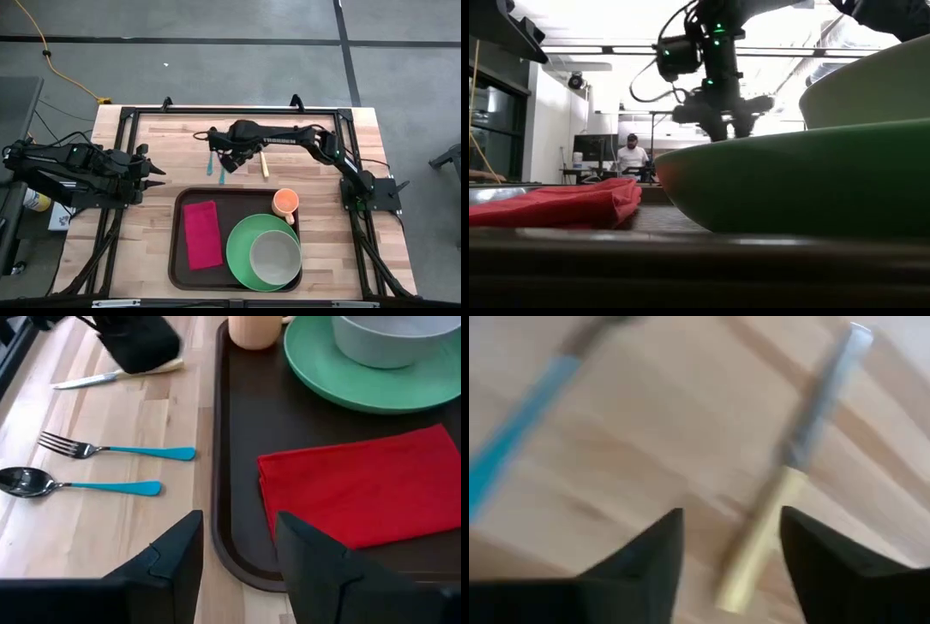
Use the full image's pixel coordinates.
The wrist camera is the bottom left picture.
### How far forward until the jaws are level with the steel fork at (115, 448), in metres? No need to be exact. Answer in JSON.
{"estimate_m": 0.26}

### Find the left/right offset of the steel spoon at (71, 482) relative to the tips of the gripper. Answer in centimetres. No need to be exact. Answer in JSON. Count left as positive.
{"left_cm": 19}

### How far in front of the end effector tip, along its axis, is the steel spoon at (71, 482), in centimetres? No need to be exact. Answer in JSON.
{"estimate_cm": 23}

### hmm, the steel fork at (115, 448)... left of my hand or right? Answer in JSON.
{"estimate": "left"}

